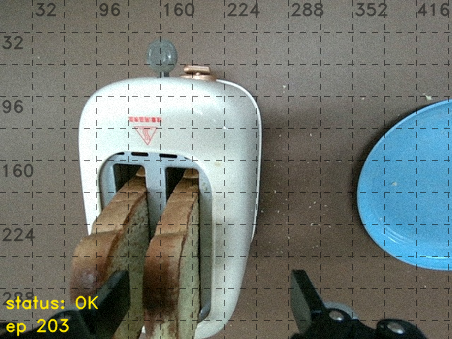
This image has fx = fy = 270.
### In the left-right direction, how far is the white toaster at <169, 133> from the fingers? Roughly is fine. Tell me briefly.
I'd say 30 mm to the left.

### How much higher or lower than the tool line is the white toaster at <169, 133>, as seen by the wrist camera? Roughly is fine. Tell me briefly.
Just 86 mm up.

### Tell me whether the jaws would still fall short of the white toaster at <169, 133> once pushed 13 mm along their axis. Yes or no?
Yes

